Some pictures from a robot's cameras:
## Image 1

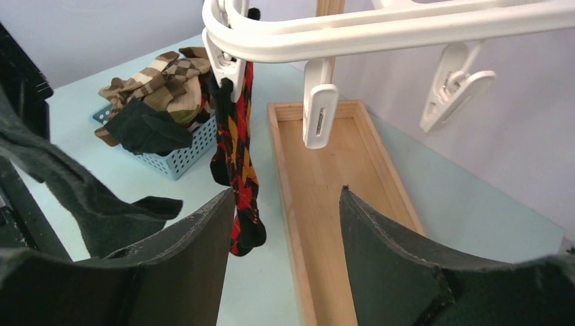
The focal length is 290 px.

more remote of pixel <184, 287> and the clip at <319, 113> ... clip at <319, 113>
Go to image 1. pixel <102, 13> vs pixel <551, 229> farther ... pixel <102, 13>
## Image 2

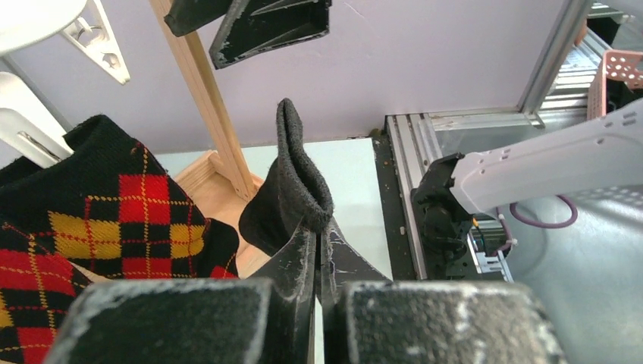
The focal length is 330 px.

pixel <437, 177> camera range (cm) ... 43.3
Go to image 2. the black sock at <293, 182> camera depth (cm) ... 13.3
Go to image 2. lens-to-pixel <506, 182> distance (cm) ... 35.5
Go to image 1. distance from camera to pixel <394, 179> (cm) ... 58.1
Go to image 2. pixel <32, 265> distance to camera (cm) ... 16.2
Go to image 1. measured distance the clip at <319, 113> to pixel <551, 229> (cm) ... 69.8
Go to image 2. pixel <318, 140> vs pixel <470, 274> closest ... pixel <470, 274>
